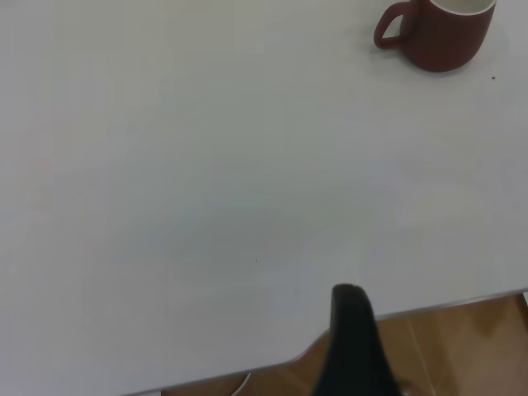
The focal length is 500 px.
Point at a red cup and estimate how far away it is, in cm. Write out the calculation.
Location: (442, 32)
Edges: (374, 35), (484, 35)
Size in the image = 484 - 374 = 110 px
Real size ≈ 11.7 cm
Depth = focal length · real size / size in the image = 500 · 11.7 / 110 = 53.2 cm
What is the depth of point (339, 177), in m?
0.534
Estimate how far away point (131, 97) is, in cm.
57.7
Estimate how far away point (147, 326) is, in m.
0.469
